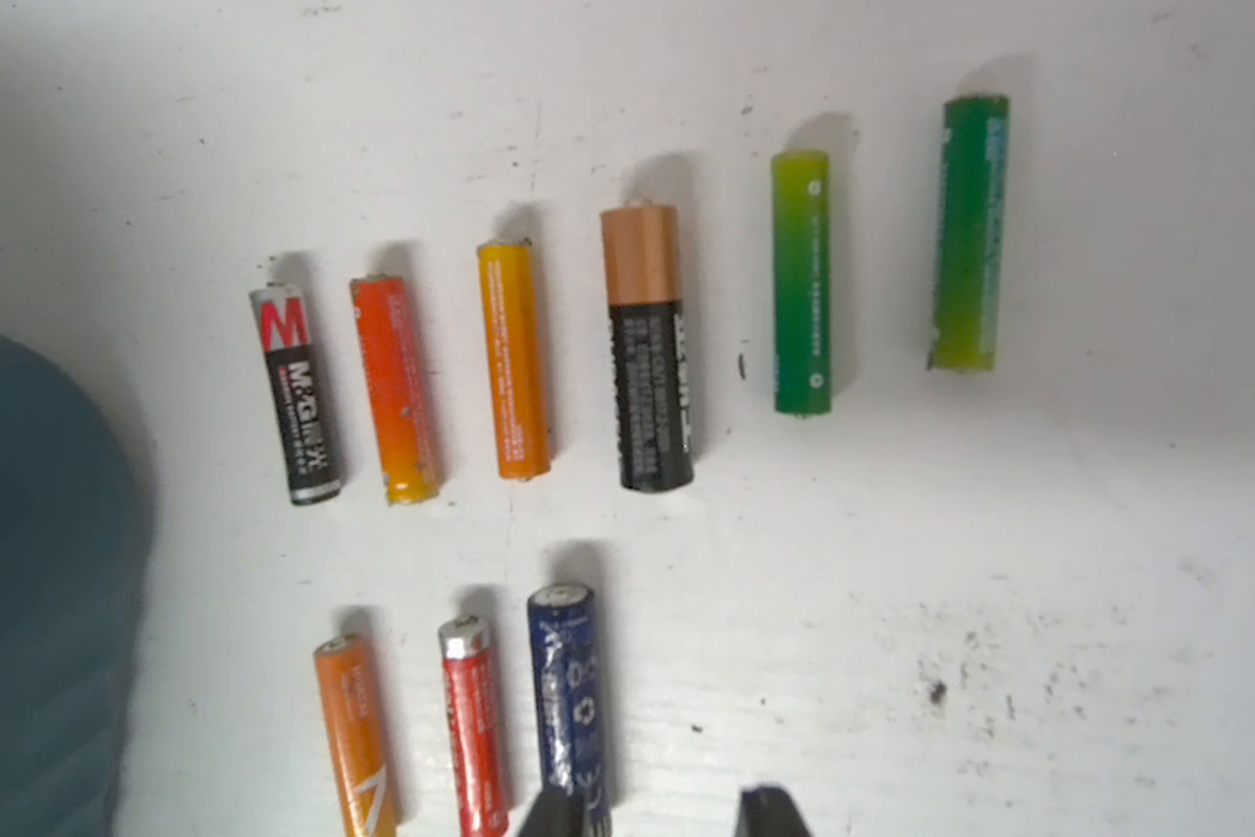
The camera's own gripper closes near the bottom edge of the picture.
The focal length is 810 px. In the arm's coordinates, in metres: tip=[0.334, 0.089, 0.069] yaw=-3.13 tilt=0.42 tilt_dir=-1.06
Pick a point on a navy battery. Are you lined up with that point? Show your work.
Navy battery: at (571, 703)
Going straight down, the gripper lands at: (710, 619)
Gap right in the picture ≈ -0.026 m
Gap up in the picture ≈ -0.015 m
Picture right, in the arm's axes = (cos(yaw), sin(yaw)) = (cos(-3.13), sin(-3.13)) = (-1.000, -0.012)
Picture up, in the arm's axes = (-sin(yaw), cos(yaw)) = (0.012, -1.000)
Move = gap right · picture right + gap up · picture up = -0.026 · (-1.000, -0.012) + (-0.015) · (0.012, -1.000) = (0.026, 0.015) m
New position = tip + move = (0.334, 0.089) + (0.026, 0.015) = (0.360, 0.104) m
Distance to move = √(0.026² + 0.015²) = 0.030 m
Lined up (within 0.02 m)? 0.030 ≥ 0.02, so no
